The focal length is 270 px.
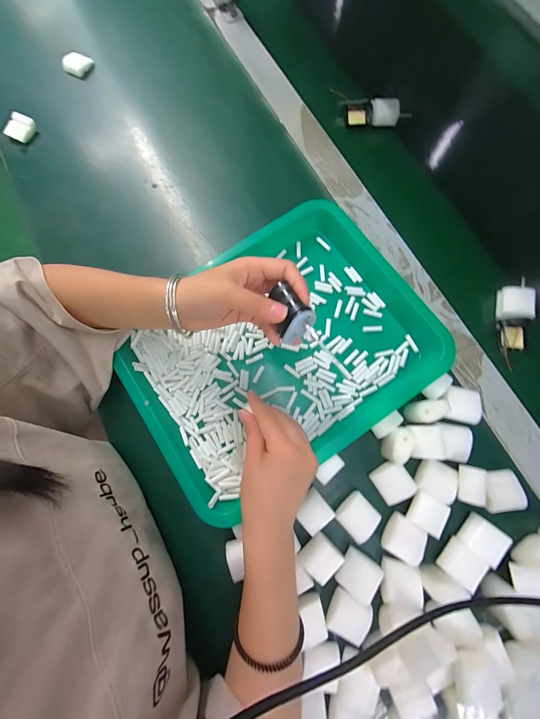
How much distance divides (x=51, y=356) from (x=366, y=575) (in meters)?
0.382

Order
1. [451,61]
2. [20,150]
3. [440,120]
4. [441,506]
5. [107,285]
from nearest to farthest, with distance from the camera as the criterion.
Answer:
[107,285] < [441,506] < [20,150] < [451,61] < [440,120]

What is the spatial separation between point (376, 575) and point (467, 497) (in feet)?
0.392

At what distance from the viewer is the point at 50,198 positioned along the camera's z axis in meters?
0.383

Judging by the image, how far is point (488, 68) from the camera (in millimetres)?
562

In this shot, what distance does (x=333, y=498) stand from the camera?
0.961 feet

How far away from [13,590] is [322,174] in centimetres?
50.4

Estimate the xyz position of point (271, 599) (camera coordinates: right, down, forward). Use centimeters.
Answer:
(0.1, 19.5, 21.6)

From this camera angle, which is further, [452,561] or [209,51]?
[209,51]

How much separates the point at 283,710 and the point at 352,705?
2.97 inches

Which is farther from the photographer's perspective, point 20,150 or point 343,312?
point 20,150

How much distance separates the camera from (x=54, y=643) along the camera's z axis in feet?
0.495

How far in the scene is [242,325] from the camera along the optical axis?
0.325m

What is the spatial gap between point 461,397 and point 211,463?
28.4cm

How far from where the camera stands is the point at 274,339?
0.814 ft

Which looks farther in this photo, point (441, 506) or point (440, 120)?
point (440, 120)

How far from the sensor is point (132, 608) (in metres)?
0.195

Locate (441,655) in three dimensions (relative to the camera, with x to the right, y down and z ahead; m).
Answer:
(0.145, 0.250, 0.225)

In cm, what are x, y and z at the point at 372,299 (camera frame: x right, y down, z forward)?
(12.8, -7.6, 33.3)

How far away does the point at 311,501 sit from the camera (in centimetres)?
27.2

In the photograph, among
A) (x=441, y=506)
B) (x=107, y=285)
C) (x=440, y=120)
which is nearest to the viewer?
(x=107, y=285)

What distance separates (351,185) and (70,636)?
1.706ft

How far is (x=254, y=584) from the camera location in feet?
0.710
